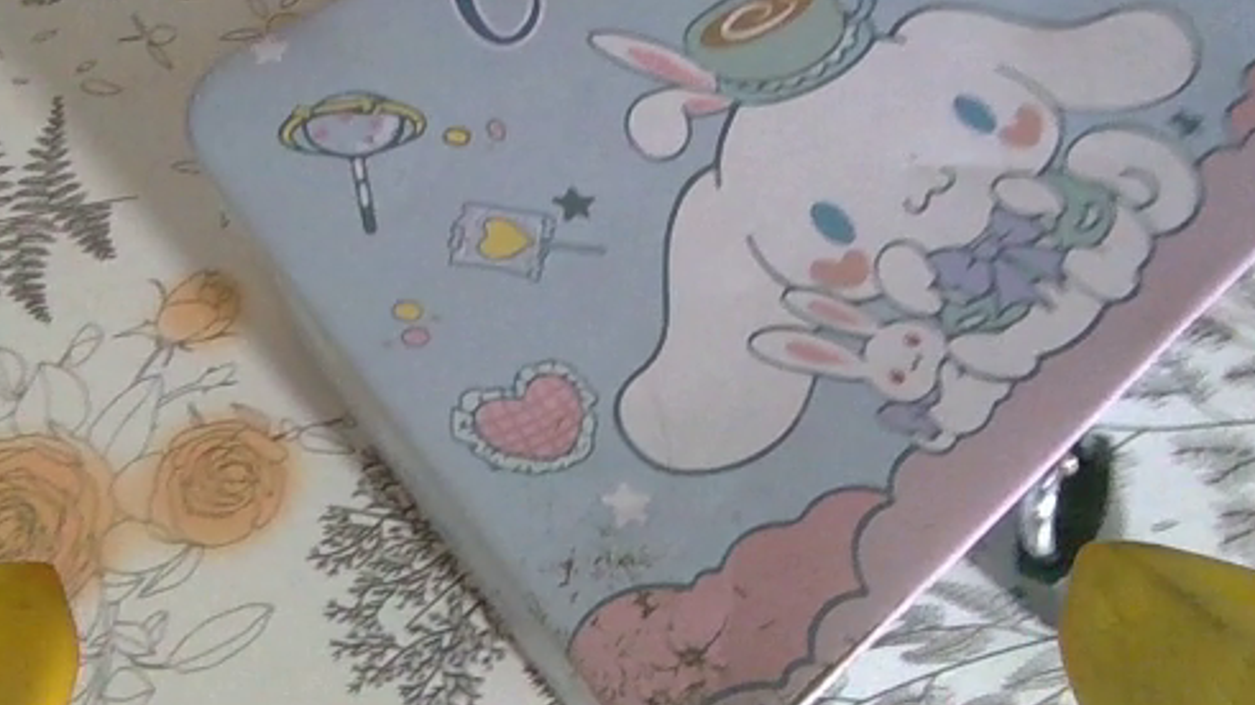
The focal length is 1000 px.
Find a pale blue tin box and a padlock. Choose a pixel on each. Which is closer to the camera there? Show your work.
Pale blue tin box: at (793, 238), depth ≈ 15.3 cm
Padlock: at (1056, 514), depth ≈ 18.3 cm
Compare the depths: 15.3 < 18.3
Answer: pale blue tin box
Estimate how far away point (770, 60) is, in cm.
16.9
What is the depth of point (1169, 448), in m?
0.219
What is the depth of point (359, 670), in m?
0.189
